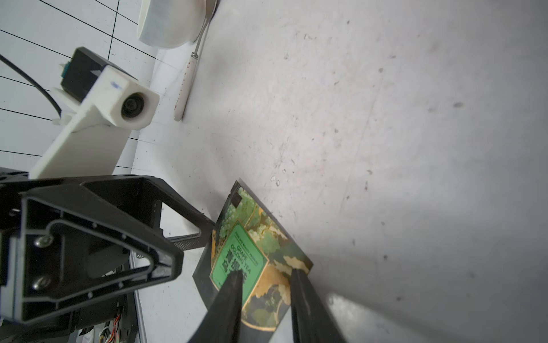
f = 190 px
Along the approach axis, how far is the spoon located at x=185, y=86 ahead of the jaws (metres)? Around 0.213 metres
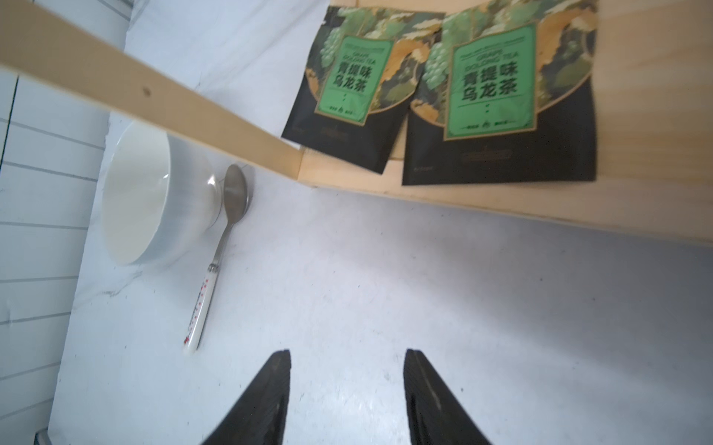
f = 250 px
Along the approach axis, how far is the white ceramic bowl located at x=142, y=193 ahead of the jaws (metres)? Around 0.159 metres
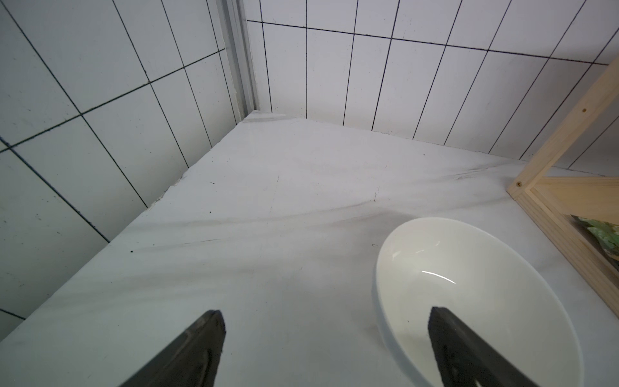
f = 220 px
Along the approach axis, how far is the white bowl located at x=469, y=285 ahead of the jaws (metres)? Around 0.063 metres
